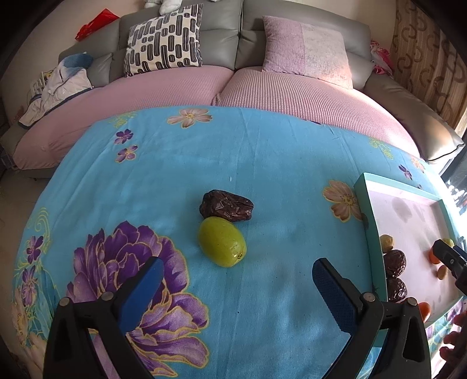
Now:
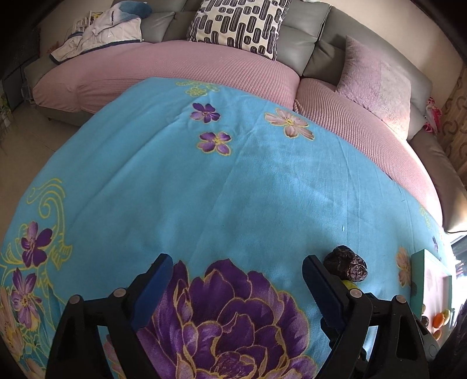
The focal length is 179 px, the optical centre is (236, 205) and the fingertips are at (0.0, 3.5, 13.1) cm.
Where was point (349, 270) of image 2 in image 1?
[213, 207]
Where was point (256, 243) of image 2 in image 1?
[144, 207]
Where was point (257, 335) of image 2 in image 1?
[141, 269]
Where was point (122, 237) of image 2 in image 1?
[75, 224]
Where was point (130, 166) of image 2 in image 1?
[80, 185]
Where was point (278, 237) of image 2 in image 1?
[160, 199]
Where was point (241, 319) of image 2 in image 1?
[129, 257]
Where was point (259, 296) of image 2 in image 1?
[143, 241]
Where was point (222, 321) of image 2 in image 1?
[118, 259]
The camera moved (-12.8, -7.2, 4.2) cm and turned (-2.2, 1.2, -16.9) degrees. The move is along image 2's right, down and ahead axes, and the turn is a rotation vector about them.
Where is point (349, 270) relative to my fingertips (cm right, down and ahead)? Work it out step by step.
In image 1: (213, 207)
Lens distortion: too large to triangulate
Estimated depth ≈ 13.2 cm
Right of the camera ≈ 10.3 cm
Down from the camera ≈ 5.9 cm
Offset = (right, down, depth) − fingertips = (10.3, 5.9, 13.2) − (0.0, 3.5, 13.1) = (10.3, 2.4, 0.1) cm
If I closed now, would that point be between the fingertips? no
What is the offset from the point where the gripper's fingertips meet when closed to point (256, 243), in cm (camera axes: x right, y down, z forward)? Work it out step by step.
In image 1: (144, 207)
Lens distortion: too large to triangulate
Estimated depth ≈ 15.1 cm
Right of the camera = (x − centre x) × depth / focal length = (256 − 236) × 15.1 / 179 = 1.7 cm
Down from the camera = (y − centre y) × depth / focal length = (243 − 205) × 15.1 / 179 = 3.2 cm
Offset = (right, down, depth) − fingertips = (1.7, 3.2, 15.1) − (0.0, 3.5, 13.1) = (1.7, -0.3, 2.0) cm
If I closed now, would that point be between the fingertips? no
